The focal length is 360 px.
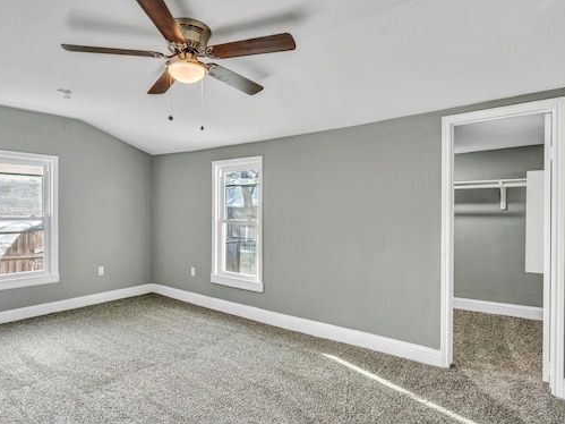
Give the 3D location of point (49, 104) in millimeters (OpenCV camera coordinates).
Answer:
(-2559, -1171, 3903)

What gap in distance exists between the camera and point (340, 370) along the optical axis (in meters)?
2.97

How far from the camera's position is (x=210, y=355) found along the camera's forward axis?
127 inches

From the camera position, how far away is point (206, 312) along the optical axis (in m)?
4.58

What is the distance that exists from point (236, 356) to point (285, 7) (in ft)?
8.94

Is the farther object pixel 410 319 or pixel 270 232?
pixel 270 232

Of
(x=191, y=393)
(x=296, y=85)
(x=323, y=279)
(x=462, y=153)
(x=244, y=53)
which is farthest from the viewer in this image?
(x=462, y=153)

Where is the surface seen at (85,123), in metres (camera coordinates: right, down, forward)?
(-2.58, -1.16, 4.67)

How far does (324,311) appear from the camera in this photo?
379 cm

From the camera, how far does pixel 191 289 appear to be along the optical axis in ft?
16.6

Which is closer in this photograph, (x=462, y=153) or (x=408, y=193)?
(x=408, y=193)

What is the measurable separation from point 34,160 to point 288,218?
311 cm

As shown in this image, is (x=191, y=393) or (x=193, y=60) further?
(x=191, y=393)

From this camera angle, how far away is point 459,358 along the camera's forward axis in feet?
10.7

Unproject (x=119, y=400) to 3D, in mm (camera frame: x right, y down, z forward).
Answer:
(-1122, 1296, 2413)

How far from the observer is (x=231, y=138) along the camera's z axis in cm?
439

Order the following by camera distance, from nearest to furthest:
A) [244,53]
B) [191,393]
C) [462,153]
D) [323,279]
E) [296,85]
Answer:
[244,53]
[191,393]
[296,85]
[323,279]
[462,153]

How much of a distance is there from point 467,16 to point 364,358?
2.63 meters

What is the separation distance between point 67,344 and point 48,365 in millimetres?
510

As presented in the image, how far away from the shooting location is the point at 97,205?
486cm

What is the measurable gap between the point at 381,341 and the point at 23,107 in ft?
14.9

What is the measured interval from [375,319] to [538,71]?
7.50ft

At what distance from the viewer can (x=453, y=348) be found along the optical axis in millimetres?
3490
